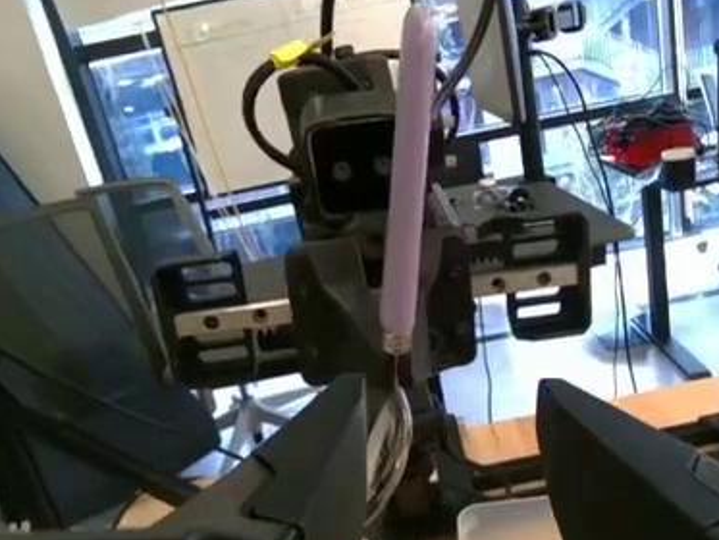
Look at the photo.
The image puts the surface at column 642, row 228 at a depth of 2.48 metres.
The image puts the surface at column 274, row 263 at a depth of 0.28 metres.
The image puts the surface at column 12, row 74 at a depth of 3.21 metres.
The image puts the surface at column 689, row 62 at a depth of 3.26 metres.
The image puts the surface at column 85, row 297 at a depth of 1.90 metres.
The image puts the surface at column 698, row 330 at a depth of 2.59 metres.
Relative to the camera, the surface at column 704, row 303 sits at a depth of 2.81 metres.
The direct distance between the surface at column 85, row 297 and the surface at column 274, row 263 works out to 1.79 metres.
